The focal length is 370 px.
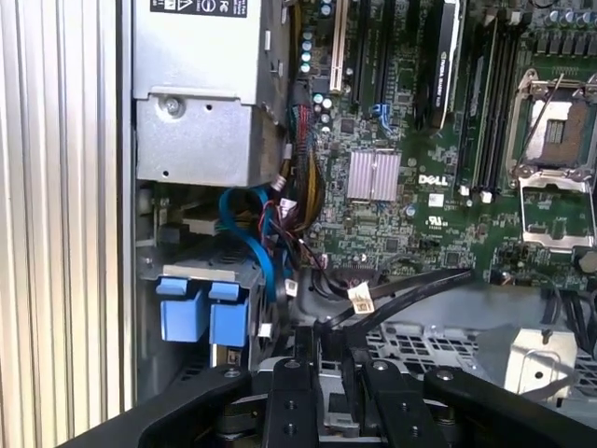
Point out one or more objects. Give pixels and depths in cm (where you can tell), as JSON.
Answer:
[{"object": "blue wire", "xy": [254, 246]}, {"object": "white tag", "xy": [361, 299], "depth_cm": 23.1}]

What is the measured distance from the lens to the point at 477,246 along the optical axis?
342 millimetres

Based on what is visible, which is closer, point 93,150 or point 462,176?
point 93,150

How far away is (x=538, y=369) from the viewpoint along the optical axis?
273 mm

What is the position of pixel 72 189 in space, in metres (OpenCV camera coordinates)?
(-0.123, -0.021, 0.198)

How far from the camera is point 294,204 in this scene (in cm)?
30.8

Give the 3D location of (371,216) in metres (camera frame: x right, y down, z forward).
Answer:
(0.067, -0.011, 0.342)

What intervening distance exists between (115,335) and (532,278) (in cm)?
35.1

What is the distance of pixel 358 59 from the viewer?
0.312m

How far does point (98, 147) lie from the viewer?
194 millimetres

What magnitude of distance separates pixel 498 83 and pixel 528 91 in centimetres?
3.0

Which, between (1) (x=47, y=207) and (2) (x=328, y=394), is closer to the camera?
(1) (x=47, y=207)

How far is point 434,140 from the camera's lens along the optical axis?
1.073ft

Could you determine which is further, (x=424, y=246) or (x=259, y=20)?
(x=424, y=246)

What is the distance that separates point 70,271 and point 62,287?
0.036ft

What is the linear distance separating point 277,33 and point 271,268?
0.157 meters

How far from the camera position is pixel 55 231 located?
0.664 ft

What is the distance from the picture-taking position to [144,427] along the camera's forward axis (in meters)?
0.082
